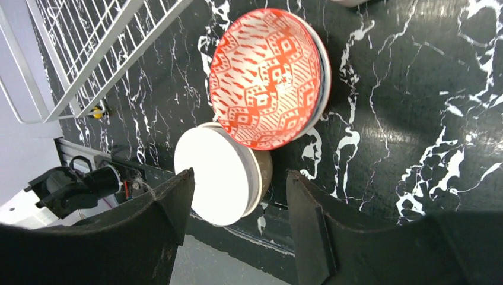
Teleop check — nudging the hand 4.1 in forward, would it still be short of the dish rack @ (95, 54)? yep
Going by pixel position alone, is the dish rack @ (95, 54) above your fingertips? Yep.
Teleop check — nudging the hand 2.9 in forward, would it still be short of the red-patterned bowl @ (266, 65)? yep
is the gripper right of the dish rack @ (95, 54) yep
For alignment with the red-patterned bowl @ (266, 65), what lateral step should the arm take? 2.5 cm to the right.
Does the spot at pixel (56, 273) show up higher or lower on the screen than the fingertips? Lower.
